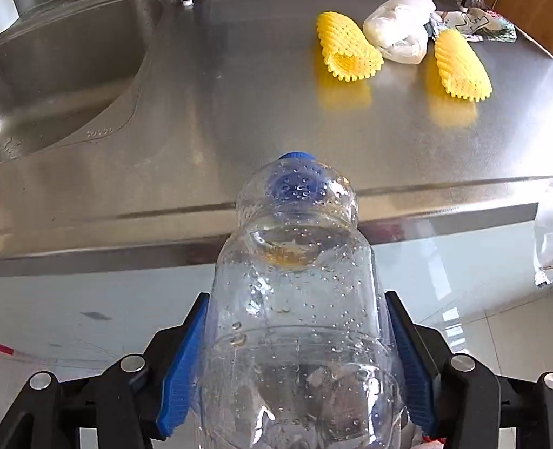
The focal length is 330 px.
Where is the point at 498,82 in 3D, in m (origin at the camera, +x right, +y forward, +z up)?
(0.235, 0.274, 0.152)

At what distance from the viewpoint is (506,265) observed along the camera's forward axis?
0.444 metres

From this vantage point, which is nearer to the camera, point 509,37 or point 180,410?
point 180,410

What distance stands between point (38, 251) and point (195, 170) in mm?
125

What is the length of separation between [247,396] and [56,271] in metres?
0.196

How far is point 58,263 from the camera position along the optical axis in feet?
0.634

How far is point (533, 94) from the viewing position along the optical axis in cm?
26.9

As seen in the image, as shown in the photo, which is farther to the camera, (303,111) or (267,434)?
(303,111)

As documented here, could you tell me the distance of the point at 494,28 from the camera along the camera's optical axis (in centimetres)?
28.0

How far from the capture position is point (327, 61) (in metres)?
0.241

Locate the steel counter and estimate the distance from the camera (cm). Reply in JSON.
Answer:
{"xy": [245, 94], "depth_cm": 25.1}

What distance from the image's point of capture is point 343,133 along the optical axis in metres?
0.229

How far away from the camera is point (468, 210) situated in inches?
7.80

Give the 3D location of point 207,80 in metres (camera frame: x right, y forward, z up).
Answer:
(-0.061, 0.263, 0.123)

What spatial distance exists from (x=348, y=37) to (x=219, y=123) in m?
0.131

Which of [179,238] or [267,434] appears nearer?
[267,434]

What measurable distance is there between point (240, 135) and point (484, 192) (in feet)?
0.589

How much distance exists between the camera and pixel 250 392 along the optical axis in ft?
0.254

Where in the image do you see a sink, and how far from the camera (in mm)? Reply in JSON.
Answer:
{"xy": [28, 83], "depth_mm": 516}

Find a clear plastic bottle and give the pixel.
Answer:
(299, 326)
